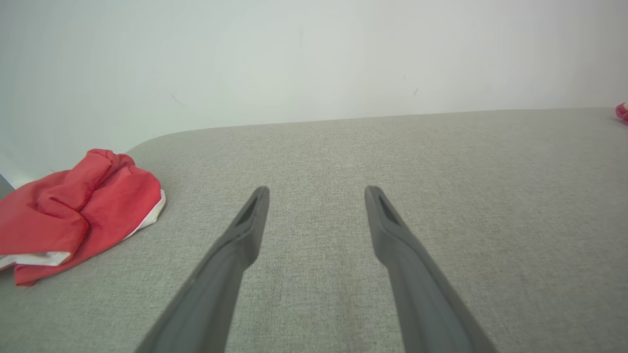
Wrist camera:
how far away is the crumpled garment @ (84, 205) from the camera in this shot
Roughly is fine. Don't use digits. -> two hundred twenty-four millimetres
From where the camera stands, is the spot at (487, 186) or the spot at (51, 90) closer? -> the spot at (487, 186)
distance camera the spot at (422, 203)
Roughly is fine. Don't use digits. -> two hundred twenty-six millimetres
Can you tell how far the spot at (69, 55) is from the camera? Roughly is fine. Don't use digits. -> five hundred eleven millimetres
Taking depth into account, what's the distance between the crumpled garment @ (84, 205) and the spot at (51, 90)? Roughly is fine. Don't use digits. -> five hundred ninety-six millimetres
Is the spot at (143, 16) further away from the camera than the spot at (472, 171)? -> yep
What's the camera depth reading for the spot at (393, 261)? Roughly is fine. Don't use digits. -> seventy-seven millimetres
